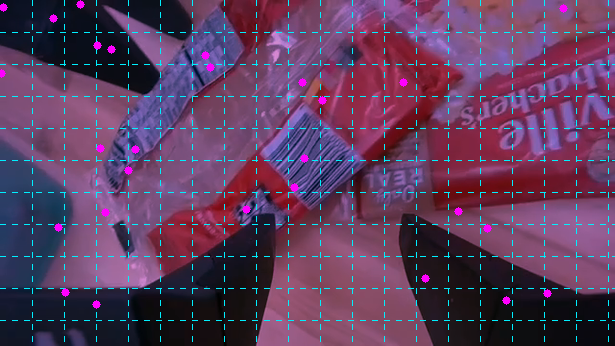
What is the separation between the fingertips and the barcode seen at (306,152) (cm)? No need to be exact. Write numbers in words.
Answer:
four centimetres
